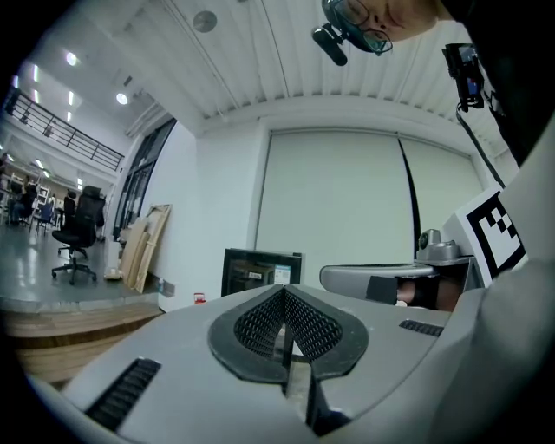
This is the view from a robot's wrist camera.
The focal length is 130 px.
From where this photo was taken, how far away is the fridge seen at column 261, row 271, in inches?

22.5

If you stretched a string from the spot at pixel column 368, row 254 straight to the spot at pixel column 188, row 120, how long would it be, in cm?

290.7

